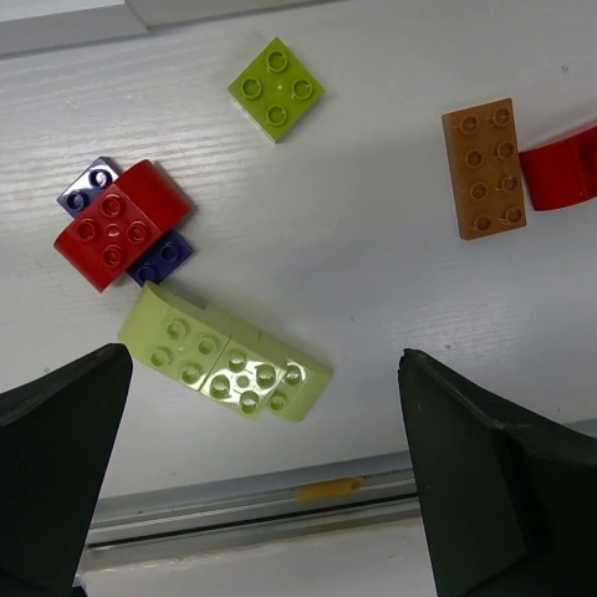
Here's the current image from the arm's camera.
Prompt: What's the remaining forward stroke to the yellow-green studded plastic brick at (276,90), in m? Digits only.
Response: 0.129

Prompt: How far forward must the end effector still travel before its fingertips come level with the long yellow-green lego at (202,347), in m? Digits only.
Response: 0.045

Prompt: Should you shift left or right to be lined up with the red lego at (586,162)?
Response: right

Prompt: Is the pointing axis of your fingers within 0.037 meters of the long yellow-green lego at (202,347)? Return a boolean.
Response: false

Prompt: Current distance from fingertips to the orange studded plastic brick at (481,131), in m? Digits only.
Response: 0.169

Prompt: Along the approach axis only, how far from the fingertips to the red lego at (586,162), in m? Digits only.
Response: 0.117

